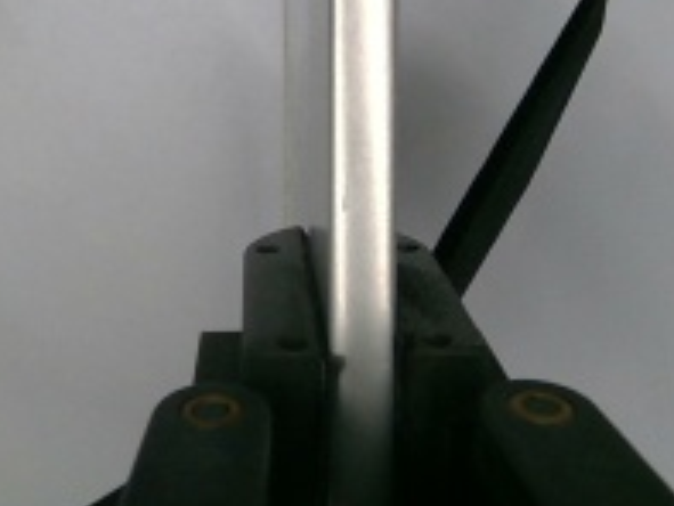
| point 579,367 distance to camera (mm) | 265 |
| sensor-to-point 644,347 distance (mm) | 266 |
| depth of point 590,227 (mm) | 262 |
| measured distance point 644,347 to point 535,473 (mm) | 220 |
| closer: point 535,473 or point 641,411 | point 535,473 |
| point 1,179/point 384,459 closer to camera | point 384,459 |
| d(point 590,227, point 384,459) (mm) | 204 |
